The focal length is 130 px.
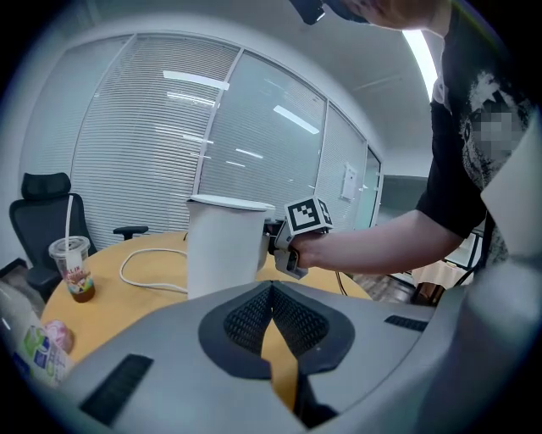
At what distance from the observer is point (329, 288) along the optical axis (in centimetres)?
40.4

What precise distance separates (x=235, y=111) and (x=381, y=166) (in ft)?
9.969

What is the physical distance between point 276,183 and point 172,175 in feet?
2.640

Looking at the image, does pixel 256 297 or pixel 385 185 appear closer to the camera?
pixel 256 297

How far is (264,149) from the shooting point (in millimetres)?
974

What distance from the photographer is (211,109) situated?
0.707 meters

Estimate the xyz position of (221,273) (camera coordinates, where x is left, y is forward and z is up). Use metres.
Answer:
(0.075, 0.177, -0.083)

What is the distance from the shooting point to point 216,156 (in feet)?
2.684

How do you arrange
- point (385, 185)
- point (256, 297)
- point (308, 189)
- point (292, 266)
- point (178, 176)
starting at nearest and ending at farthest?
point (256, 297), point (292, 266), point (178, 176), point (308, 189), point (385, 185)

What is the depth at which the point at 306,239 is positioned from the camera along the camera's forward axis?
0.780 feet

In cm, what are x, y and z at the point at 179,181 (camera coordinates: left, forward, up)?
(61.4, 73.8, 24.7)

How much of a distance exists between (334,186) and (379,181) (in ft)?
5.900

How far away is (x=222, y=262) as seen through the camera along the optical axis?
0.176m

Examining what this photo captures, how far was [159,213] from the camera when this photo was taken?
71.0 cm

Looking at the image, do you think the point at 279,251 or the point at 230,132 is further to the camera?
the point at 230,132

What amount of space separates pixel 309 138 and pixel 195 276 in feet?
4.700

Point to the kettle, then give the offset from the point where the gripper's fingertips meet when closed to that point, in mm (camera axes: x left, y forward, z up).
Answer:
(223, 246), offset (75, 63, 14)

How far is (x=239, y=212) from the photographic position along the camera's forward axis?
17.1 cm
